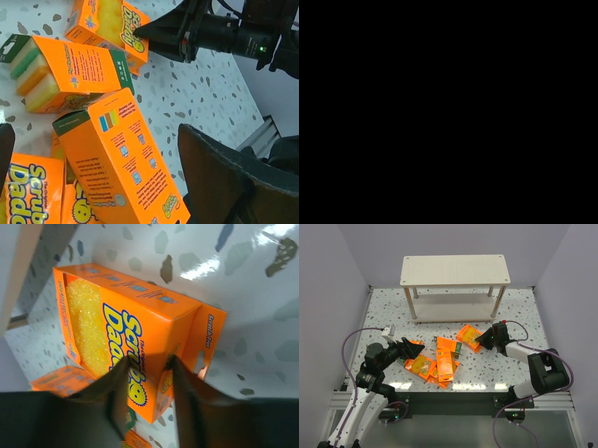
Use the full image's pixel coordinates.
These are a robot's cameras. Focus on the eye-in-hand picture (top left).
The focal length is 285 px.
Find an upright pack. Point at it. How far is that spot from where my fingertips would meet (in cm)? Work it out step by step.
Where the fingertips would meet: pixel (94, 128), depth: about 14.8 cm
Upright pack: pixel (123, 166), depth: about 27.5 cm
Forward = object depth - fingertip depth = 27.5 - 14.8 = 12.7 cm
Right of the fingertips: about 2.2 cm
Down from the fingertips: about 5.8 cm
Straight-line distance = sqrt(forward^2 + right^2 + down^2) = sqrt(12.7^2 + 2.2^2 + 5.8^2) = 14.1 cm
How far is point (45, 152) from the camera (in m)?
0.35
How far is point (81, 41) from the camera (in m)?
0.43
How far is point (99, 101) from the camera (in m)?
0.28
